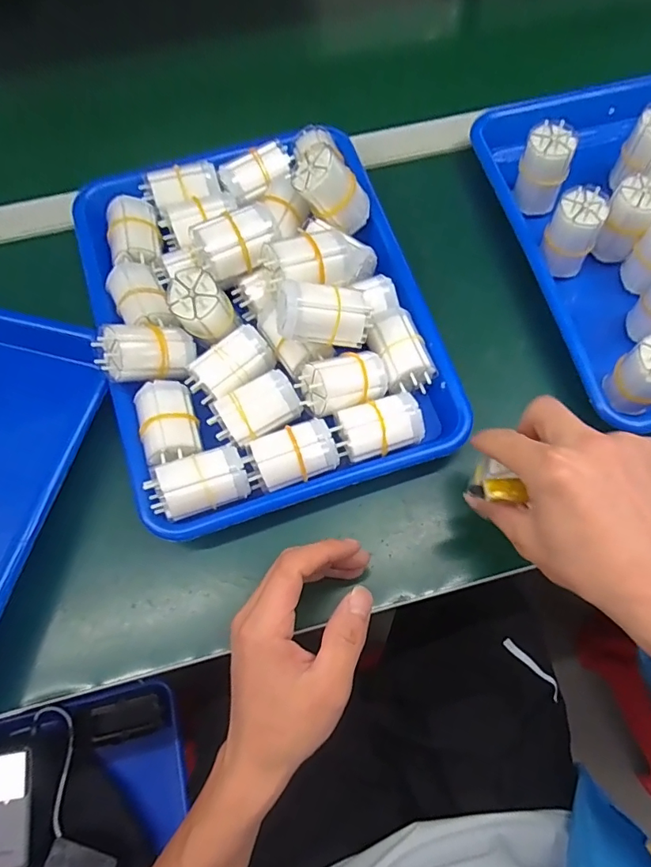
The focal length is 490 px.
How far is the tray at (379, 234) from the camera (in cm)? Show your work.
Opposite edges: (132, 171), (245, 523)
Actual span ≈ 28.2 cm
Span in the image = √((245 - 132)² + (523 - 171)²) = 370 px
Depth = focal length × actual span / span in the image = 490 × 28.2 / 370 = 37.3 cm
